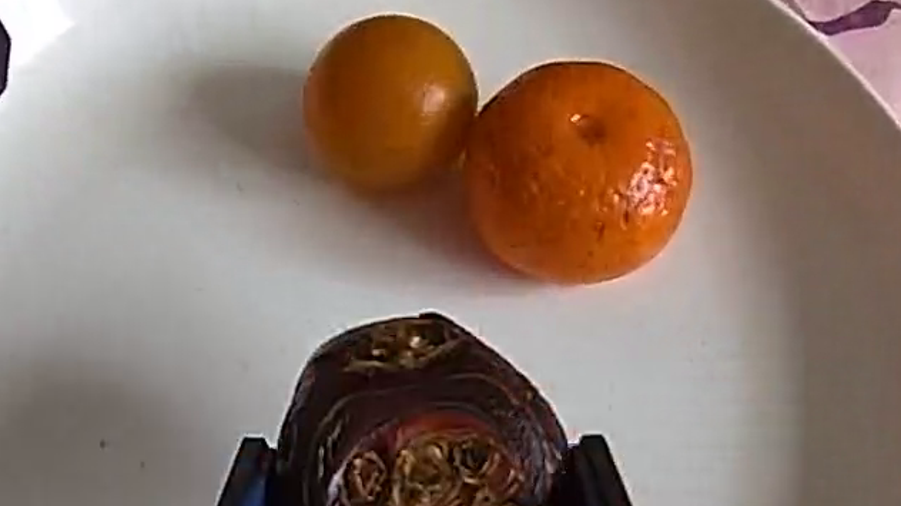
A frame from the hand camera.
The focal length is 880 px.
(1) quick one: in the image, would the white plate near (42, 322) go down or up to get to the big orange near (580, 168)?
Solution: up
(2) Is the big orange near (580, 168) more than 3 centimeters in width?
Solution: Yes.
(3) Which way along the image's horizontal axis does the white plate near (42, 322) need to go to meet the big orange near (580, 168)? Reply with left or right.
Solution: right
